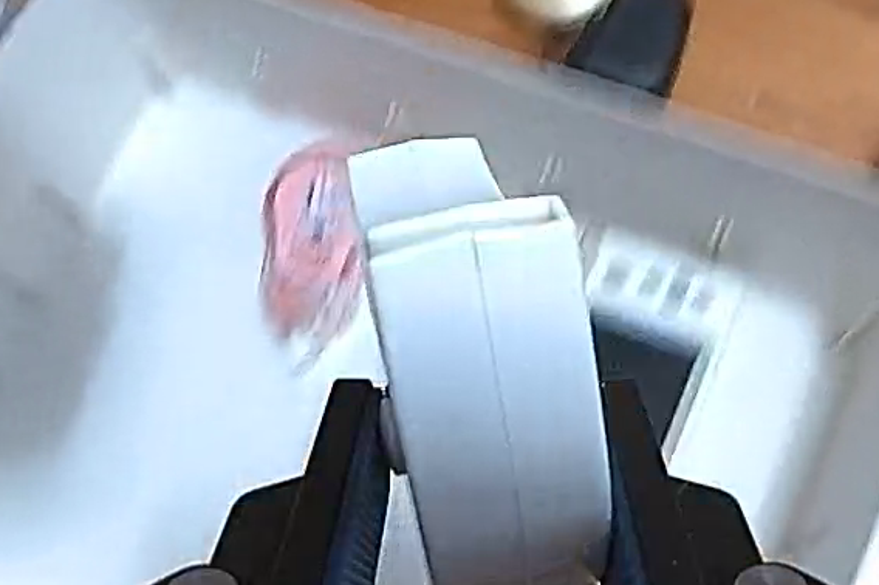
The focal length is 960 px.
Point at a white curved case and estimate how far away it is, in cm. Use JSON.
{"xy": [499, 432], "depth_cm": 9.1}
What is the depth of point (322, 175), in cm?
33.9
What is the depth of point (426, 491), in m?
0.09
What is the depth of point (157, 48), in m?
0.36
